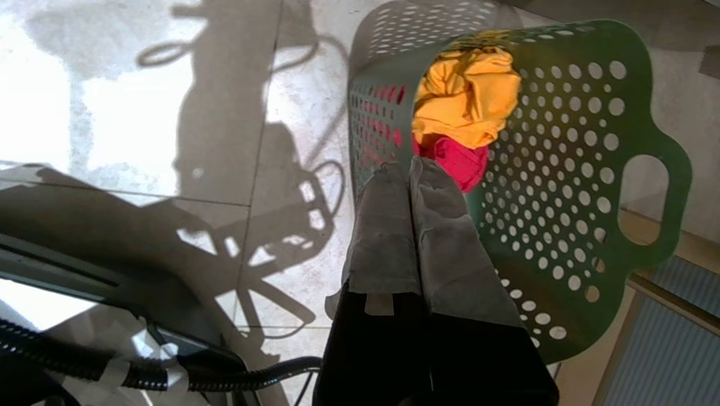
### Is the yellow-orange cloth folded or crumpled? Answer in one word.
Crumpled

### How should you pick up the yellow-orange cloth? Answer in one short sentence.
Pinch a raised fold of the cloth and lift it slowly so it doesn't snag on the basket.

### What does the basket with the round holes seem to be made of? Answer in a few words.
Molded plastic

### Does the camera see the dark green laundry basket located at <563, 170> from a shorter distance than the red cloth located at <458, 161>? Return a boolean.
true

